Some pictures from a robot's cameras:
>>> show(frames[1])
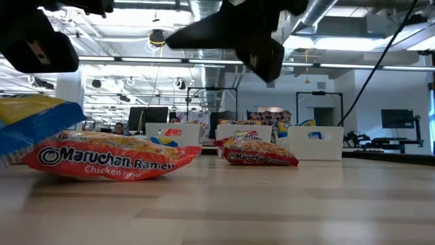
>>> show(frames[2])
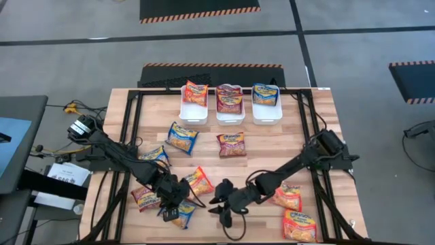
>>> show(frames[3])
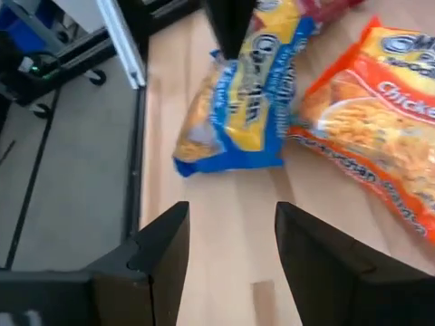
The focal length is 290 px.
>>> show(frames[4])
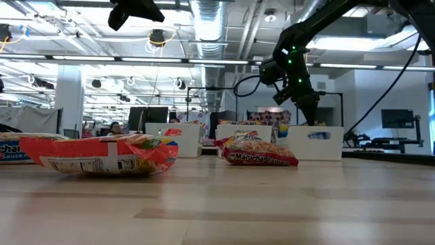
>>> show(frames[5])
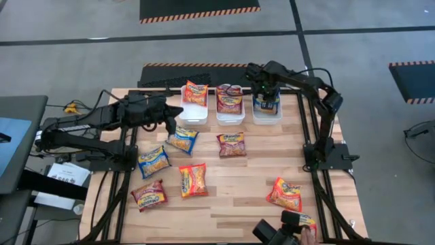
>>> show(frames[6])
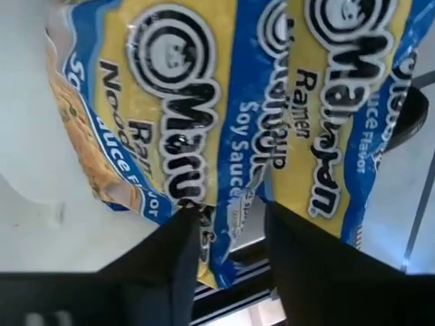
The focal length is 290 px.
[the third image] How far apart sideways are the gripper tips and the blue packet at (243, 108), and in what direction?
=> right by 1.7 cm
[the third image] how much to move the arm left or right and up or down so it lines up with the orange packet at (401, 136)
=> right by 10.4 cm, then up by 1.2 cm
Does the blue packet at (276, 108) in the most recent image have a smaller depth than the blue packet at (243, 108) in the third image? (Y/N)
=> Y
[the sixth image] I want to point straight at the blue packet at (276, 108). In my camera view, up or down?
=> up
